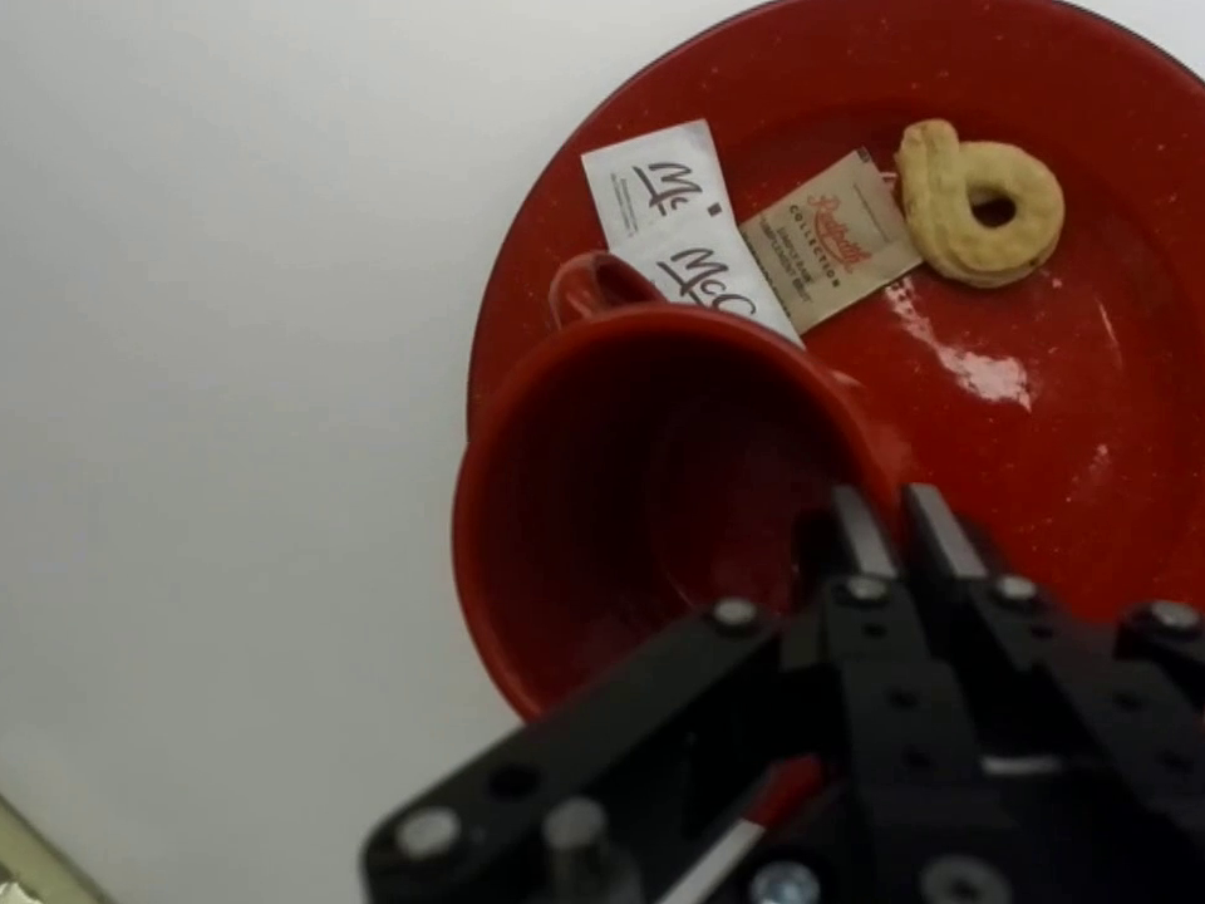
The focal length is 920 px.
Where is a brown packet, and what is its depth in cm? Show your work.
Location: (832, 237)
Endpoints: (766, 277), (897, 202)
Size in the image = sqrt((897 - 766)^2 + (277 - 202)^2) = 151 px
Physical size ≈ 4.7 cm
Depth = focal length * physical size / size in the image = 920 * 4.7 / 151 = 28.6 cm
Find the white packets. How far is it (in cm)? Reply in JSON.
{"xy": [704, 258], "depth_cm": 29.3}
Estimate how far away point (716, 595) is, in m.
0.250
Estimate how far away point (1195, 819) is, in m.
0.080
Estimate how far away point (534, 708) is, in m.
0.178
